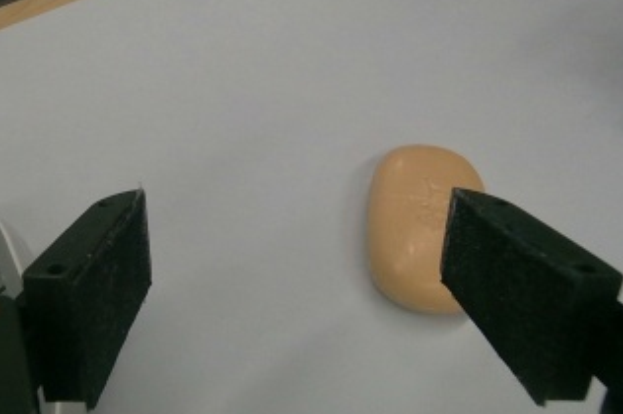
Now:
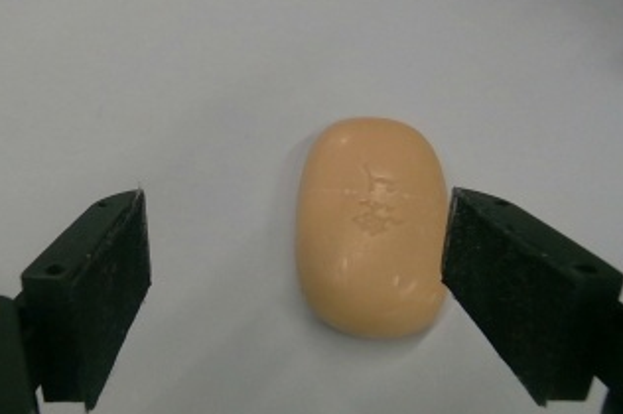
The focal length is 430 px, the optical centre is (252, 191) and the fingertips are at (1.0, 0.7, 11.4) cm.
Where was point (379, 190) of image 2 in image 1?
[436, 197]
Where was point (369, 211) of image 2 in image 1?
[429, 213]
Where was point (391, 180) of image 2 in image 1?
[445, 191]
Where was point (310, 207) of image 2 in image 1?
[379, 208]
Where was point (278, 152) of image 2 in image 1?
[346, 168]
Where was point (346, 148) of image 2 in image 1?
[406, 166]
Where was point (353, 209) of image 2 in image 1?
[417, 211]
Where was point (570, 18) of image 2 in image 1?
[586, 84]
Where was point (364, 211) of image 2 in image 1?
[426, 212]
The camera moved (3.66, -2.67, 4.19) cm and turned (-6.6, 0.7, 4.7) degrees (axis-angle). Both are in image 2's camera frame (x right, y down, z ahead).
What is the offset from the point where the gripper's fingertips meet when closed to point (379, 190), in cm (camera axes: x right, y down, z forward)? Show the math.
Match in image 1: (436, 197)
Lens distortion: small
Corrected for the turn = (436, 197) rotated by (6.6, -0.7, -4.7) degrees = (429, 133)
Parallax in y = 133 − 190 = -57 px
Pixels from centre = 133 − 191 = -58 px
Depth = (focal length × move down − pixels from centre × move ahead) ÷ parallax = (430 × (-2.67) − (-58) × 4.19) ÷ (-57) = (-1148.1 − (-243.02)) ÷ (-57) = -905.08 ÷ (-57) = 15.9 cm
Right of the camera = (x − centre x) × depth ÷ focal length = (379 − 252) × 15.9 ÷ 430 = 4.7 cm
Down from the camera = (y − centre y) × depth ÷ focal length = (190 − 191) × 15.9 ÷ 430 = 0.0 cm
Offset = (right, down, depth) − fingertips = (4.7, 0.0, 15.9) − (1.0, 0.7, 11.4) = (3.7, -0.7, 4.5) cm
Between the fingers? no
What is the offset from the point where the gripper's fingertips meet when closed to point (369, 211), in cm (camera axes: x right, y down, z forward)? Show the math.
Match in image 1: (429, 213)
Lens distortion: small
Corrected for the turn = (429, 213) rotated by (6.6, -0.7, -4.7) degrees = (423, 149)
Parallax in y = 149 − 211 = -62 px
Pixels from centre = 149 − 191 = -42 px
Depth = (focal length × move down − pixels from centre × move ahead) ÷ parallax = (430 × (-2.67) − (-42) × 4.19) ÷ (-62) = (-1148.1 − (-175.98)) ÷ (-62) = -972.12 ÷ (-62) = 15.7 cm
Right of the camera = (x − centre x) × depth ÷ focal length = (369 − 252) × 15.7 ÷ 430 = 4.3 cm
Down from the camera = (y − centre y) × depth ÷ focal length = (211 − 191) × 15.7 ÷ 430 = 0.7 cm
Offset = (right, down, depth) − fingertips = (4.3, 0.7, 15.7) − (1.0, 0.7, 11.4) = (3.3, 0.0, 4.3) cm
Between the fingers? no
